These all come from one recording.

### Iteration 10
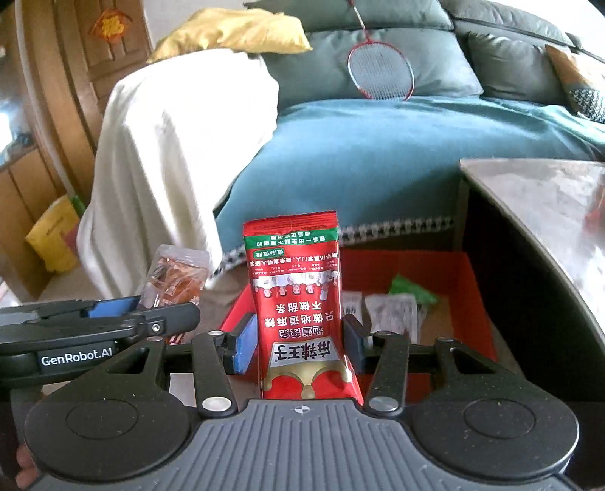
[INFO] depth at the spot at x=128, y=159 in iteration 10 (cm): 31.9
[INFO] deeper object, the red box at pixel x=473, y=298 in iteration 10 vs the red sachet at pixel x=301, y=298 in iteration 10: red box

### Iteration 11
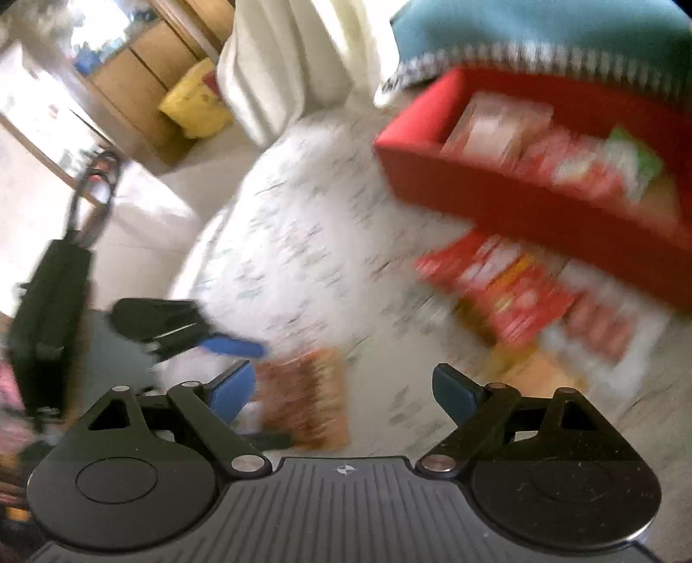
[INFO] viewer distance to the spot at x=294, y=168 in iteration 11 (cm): 39.2

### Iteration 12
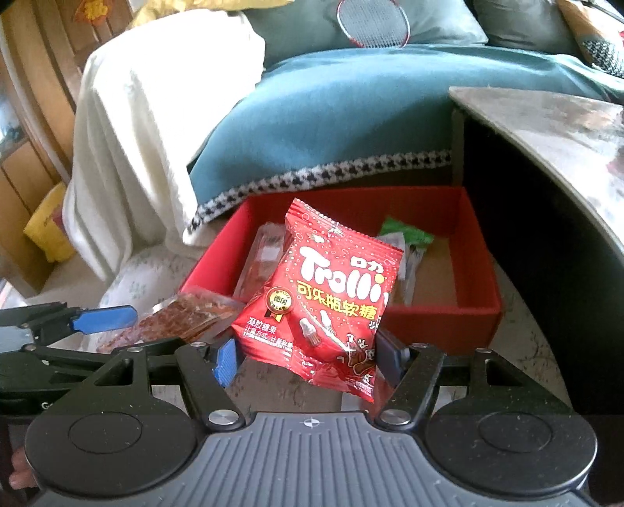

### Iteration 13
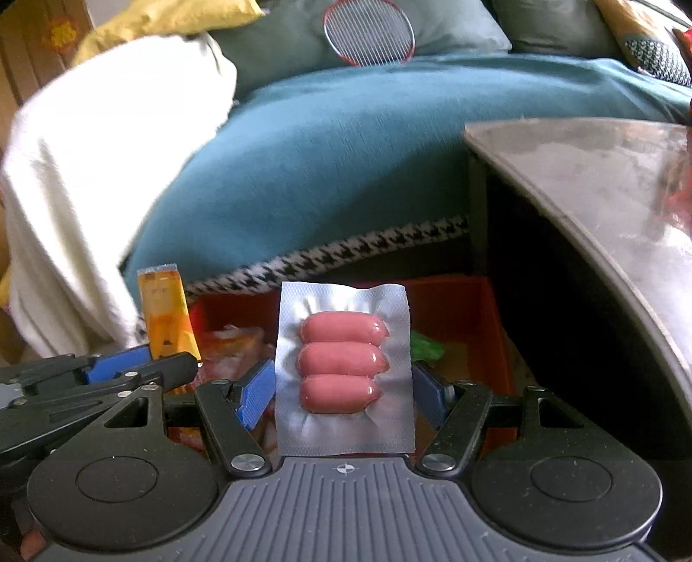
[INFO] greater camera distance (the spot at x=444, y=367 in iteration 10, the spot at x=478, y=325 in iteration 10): spot at x=478, y=325 in iteration 10
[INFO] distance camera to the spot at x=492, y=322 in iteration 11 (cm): 17.6
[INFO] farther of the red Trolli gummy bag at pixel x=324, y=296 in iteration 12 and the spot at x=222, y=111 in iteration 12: spot at x=222, y=111 in iteration 12
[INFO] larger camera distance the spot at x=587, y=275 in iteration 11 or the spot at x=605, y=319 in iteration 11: spot at x=587, y=275 in iteration 11
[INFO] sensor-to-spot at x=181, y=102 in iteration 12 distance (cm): 32.0
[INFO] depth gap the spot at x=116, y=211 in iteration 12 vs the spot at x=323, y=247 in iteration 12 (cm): 26.5
